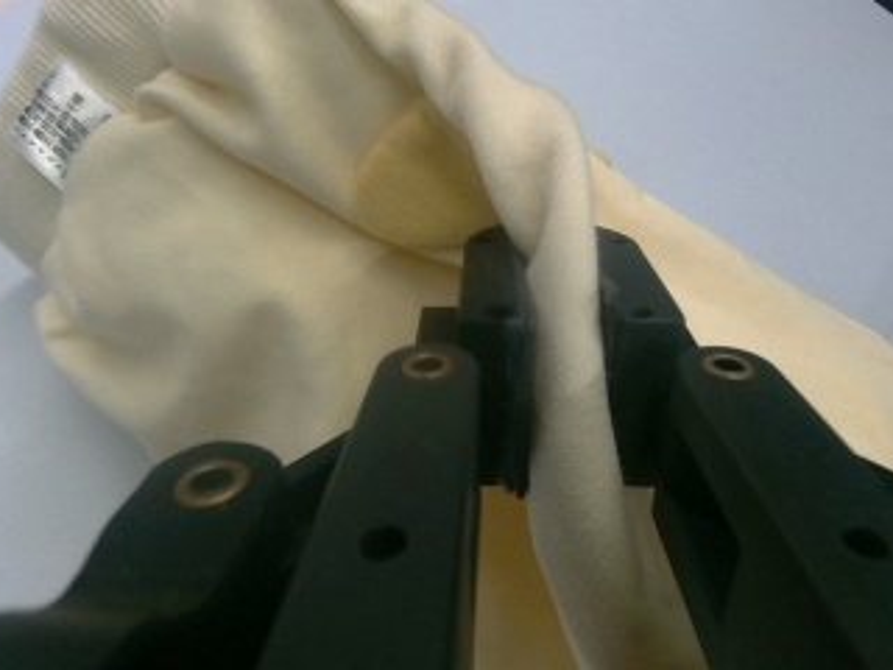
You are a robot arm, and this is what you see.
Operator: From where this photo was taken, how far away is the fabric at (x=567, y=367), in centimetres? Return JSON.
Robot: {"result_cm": 9.0}
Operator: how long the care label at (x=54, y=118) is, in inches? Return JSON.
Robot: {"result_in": 0.9}
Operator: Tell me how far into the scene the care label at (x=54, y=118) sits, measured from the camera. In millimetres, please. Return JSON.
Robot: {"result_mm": 132}
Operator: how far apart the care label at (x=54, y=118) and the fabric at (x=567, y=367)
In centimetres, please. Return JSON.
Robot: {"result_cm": 12.7}
